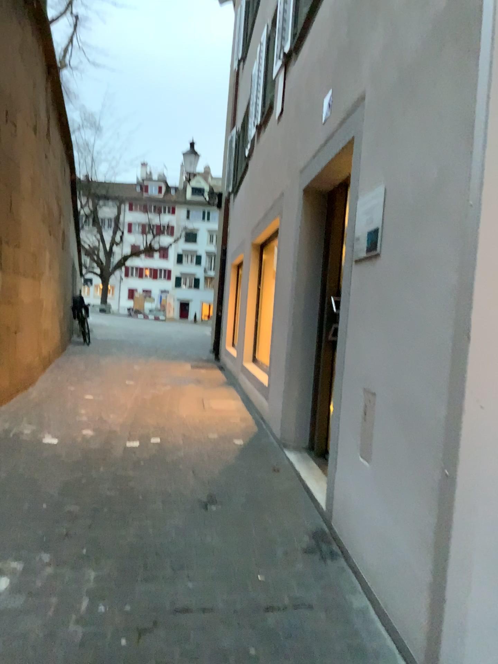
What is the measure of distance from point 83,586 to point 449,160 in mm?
2138

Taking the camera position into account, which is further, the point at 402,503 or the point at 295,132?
the point at 295,132

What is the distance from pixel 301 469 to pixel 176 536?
1.24 meters

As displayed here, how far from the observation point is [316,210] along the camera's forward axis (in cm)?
441

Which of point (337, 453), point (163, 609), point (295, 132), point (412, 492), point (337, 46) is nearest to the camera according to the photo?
point (412, 492)

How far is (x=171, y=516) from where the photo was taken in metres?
2.96

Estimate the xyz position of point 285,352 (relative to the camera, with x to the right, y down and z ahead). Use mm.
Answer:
(301, 226, 4473)

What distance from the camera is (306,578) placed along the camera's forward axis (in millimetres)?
2395

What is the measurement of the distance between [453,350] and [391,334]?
541 millimetres

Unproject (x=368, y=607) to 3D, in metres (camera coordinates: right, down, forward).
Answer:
(0.47, 1.11, 2.19)

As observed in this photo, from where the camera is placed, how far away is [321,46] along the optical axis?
4004mm

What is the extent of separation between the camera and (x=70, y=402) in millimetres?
4930

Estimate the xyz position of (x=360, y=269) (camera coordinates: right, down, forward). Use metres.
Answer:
(0.54, -0.26, 2.67)

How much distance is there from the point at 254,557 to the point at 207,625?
562mm

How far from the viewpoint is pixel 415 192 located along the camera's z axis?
82.9 inches

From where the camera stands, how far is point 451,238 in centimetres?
177

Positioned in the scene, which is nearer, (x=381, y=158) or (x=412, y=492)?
(x=412, y=492)

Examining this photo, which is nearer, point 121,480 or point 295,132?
point 121,480

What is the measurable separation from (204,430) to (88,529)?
204 cm

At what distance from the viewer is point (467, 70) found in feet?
5.66

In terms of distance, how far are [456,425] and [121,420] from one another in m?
3.52

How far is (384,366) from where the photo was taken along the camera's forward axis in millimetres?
2305

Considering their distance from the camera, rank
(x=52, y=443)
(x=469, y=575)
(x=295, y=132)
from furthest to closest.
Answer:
1. (x=295, y=132)
2. (x=52, y=443)
3. (x=469, y=575)
